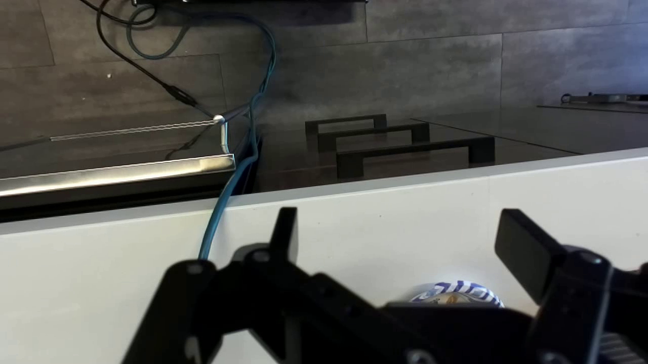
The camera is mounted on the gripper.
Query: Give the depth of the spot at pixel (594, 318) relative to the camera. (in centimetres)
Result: 8.3 centimetres.
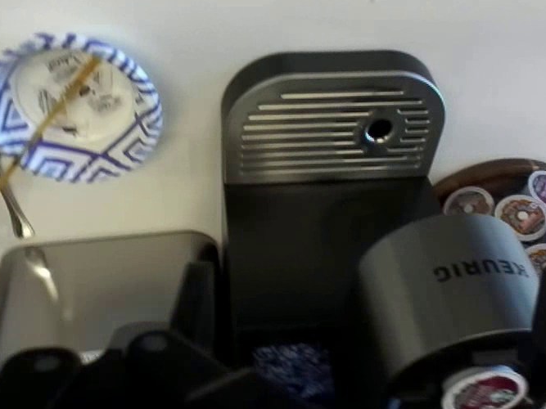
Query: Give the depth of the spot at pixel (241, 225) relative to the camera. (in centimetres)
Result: 53.0 centimetres.
